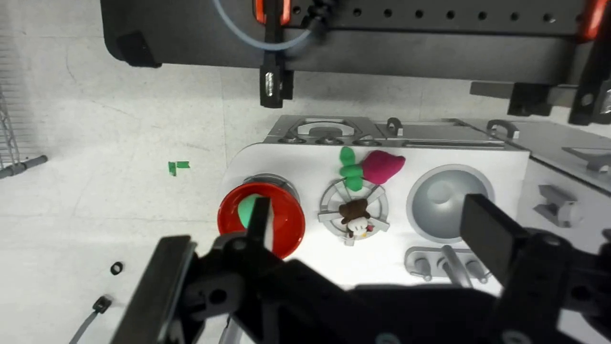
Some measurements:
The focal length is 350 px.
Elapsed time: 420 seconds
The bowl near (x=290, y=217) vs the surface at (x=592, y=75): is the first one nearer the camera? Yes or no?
no

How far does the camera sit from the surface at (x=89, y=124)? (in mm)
1132

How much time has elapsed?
420 seconds

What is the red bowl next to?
The red bowl is to the left of the stove burner that has small toys on it.

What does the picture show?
A robot gripper is held above a white toy kitchen with a sink, a stove burner, a red bowl and a few small toys.

